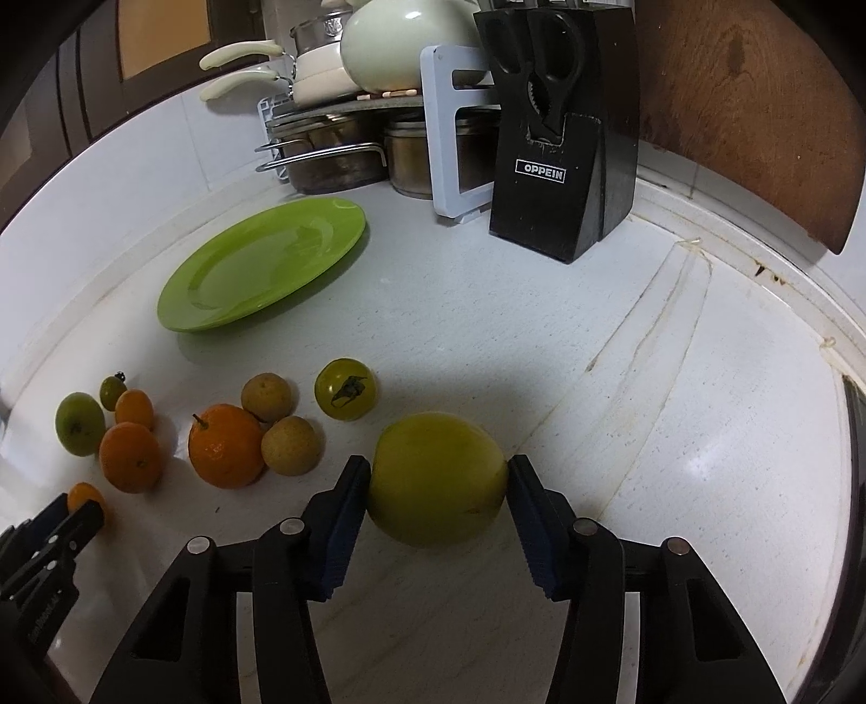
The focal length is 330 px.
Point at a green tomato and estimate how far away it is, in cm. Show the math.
Location: (347, 392)
Opposite edges: (328, 364), (363, 415)
Size in the image = √((363 − 328)² + (415 − 364)²) = 62 px
Actual size ≈ 2.9 cm
Depth = focal length × actual size / size in the image = 330 × 2.9 / 62 = 15.4 cm
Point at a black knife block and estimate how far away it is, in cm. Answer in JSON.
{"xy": [561, 194], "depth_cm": 20.7}
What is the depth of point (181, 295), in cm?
24.4
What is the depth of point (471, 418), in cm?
16.0
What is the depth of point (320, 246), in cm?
27.3
